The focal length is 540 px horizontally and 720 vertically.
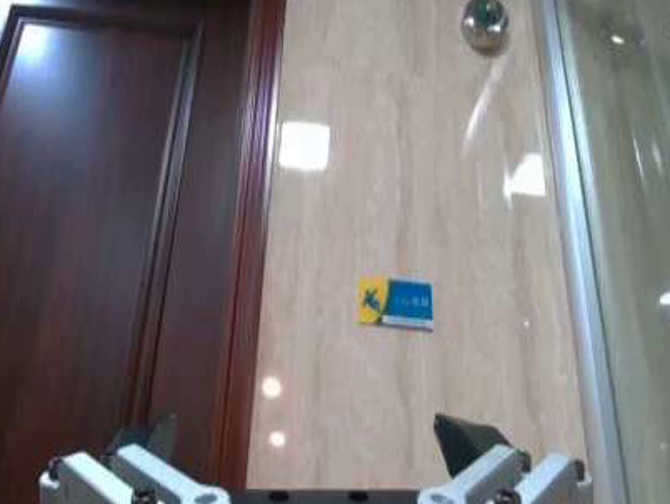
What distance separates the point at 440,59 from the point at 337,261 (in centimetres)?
40.3

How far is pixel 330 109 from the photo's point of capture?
3.467ft

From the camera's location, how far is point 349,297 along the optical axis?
37.07 inches

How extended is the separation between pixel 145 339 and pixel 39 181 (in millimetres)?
361

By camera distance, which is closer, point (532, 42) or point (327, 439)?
point (327, 439)

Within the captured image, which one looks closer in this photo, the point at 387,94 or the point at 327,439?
the point at 327,439

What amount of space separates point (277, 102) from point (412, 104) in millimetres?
265

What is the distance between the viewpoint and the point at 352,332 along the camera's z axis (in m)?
0.921

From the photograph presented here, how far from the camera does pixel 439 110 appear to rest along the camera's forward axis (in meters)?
1.081

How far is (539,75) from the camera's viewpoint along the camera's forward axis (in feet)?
3.708

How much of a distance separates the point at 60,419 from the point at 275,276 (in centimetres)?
43.3

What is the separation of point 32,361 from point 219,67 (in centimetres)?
60.5

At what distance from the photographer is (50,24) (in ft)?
4.020

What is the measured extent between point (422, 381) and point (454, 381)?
0.052m

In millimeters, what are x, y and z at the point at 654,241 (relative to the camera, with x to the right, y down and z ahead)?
(496, -13, 900)

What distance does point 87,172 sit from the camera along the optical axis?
1.079 metres

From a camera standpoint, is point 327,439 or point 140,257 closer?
point 327,439

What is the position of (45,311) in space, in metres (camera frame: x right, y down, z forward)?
(-0.555, 0.085, 0.986)

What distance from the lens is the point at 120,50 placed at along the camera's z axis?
119.7 centimetres

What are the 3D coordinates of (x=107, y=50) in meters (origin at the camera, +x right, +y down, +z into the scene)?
(-0.525, -0.348, 1.196)

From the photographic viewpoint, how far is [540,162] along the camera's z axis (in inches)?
41.77
